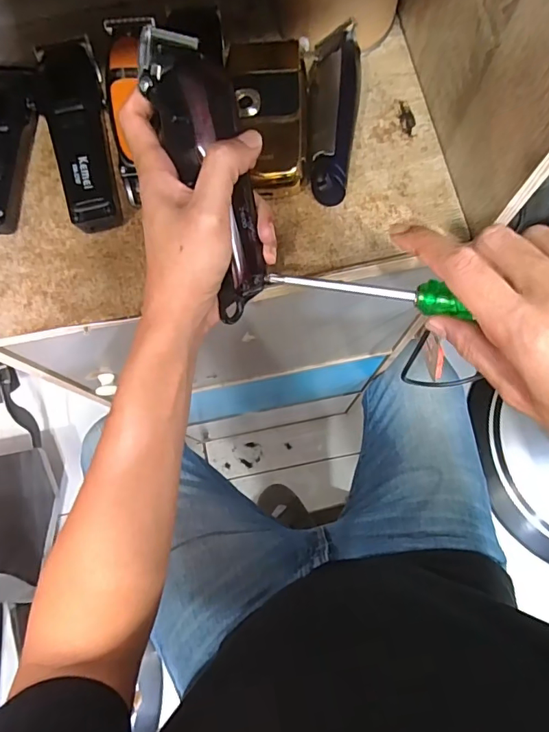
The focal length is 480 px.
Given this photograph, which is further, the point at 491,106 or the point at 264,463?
the point at 264,463

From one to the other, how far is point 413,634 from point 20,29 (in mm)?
585

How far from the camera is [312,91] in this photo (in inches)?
14.66

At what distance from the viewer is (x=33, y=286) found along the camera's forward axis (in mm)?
367

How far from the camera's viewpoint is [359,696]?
0.273m

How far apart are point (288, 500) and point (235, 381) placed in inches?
19.38

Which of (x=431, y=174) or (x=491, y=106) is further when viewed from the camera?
(x=431, y=174)

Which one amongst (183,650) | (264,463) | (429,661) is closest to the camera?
(429,661)

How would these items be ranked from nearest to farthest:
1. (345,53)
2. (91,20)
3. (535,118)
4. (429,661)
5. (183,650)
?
(535,118), (429,661), (345,53), (91,20), (183,650)

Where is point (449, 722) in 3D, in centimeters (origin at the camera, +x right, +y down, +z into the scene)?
(9.1, 18.4, 24.7)

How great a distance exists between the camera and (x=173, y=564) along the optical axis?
1.880 ft

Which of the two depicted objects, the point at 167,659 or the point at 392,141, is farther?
the point at 167,659

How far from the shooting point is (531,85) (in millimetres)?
262

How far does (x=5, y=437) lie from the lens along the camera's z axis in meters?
1.274

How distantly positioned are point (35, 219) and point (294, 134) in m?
0.215

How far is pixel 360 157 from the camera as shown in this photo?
1.262 feet

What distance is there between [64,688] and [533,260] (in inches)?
14.83

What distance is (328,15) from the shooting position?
0.370 metres

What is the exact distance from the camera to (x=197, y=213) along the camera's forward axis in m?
0.275

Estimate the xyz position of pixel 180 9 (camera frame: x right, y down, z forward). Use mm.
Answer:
(-77, -291, 390)

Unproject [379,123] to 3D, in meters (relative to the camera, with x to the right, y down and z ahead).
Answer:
(0.085, -0.197, 0.390)

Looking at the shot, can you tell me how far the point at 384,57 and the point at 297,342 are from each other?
32.5 centimetres

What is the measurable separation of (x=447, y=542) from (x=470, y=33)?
1.672 feet
